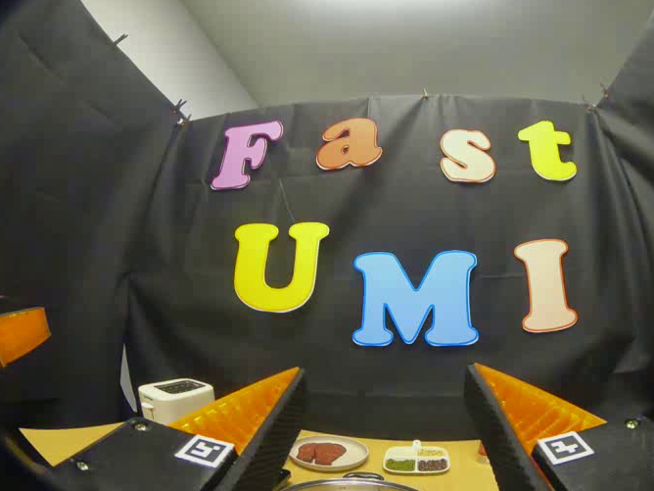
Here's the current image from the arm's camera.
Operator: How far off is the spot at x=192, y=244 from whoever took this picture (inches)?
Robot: 45.4
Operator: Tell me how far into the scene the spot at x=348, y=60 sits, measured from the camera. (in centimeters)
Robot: 249.3
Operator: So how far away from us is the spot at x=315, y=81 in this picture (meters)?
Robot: 2.857
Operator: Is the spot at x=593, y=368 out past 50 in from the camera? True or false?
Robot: False.
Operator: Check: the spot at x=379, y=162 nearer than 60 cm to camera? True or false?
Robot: False.
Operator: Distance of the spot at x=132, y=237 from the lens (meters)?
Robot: 1.158
